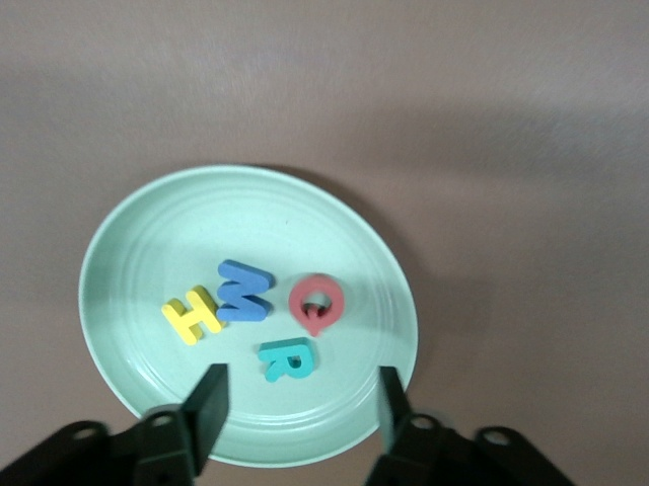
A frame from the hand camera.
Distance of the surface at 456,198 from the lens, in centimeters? Close to 21.6 centimeters.
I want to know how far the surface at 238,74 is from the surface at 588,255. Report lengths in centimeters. Estimated: 21.7 centimeters.
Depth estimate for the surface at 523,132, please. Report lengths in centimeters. Maybe 20.2 centimeters.
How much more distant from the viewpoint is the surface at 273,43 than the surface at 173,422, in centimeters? My estimate is 8.7 centimeters.
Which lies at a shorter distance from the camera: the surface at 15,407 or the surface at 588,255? Going with the surface at 588,255.
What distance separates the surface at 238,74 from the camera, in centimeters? The surface at 238,74 sits about 20.5 centimeters away.
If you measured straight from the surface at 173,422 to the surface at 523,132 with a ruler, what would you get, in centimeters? The distance is about 20.3 centimeters.
